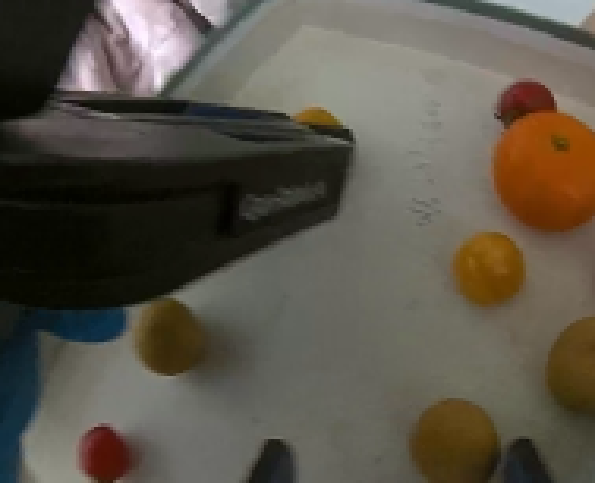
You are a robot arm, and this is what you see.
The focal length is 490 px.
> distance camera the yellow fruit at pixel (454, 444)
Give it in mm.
112
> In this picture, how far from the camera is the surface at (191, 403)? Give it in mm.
165
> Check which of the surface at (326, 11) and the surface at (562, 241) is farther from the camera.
surface at (326, 11)
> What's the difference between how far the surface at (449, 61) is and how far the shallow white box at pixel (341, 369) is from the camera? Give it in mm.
48
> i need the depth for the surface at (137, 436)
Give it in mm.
167
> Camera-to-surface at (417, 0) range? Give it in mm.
185
